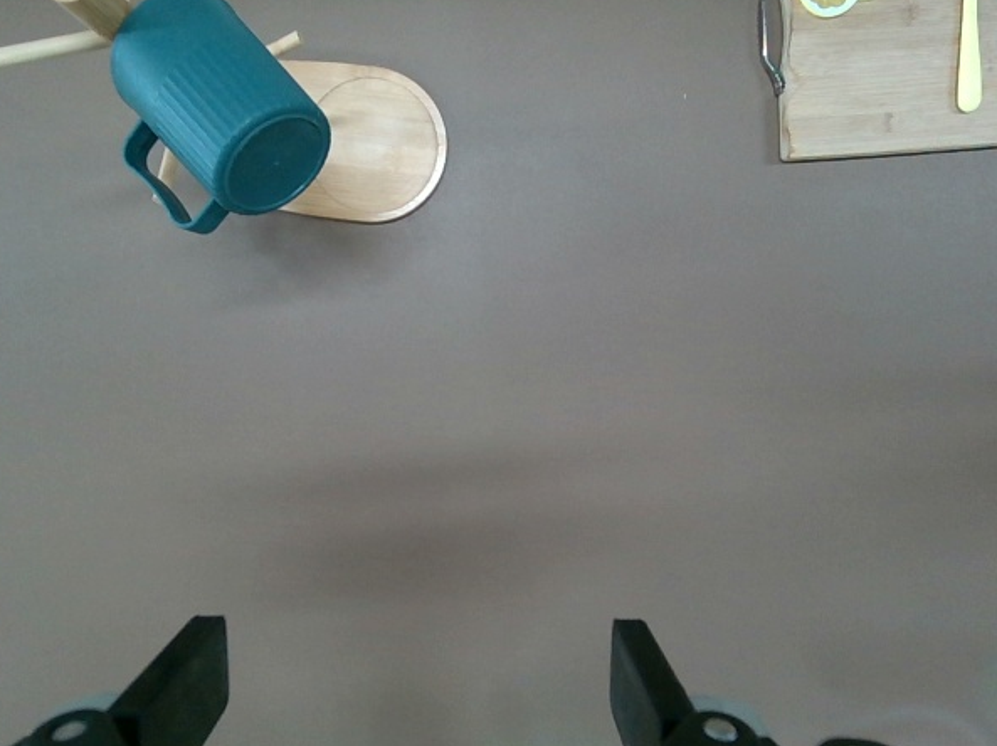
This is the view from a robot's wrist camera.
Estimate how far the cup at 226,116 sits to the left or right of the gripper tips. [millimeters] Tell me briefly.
Something like 110 mm left.

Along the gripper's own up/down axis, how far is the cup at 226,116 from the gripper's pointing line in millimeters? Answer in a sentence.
Offset is 182 mm up.

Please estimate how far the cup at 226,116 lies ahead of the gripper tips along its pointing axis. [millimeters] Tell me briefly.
Estimated 178 mm.

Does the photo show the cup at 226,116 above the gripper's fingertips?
Yes.

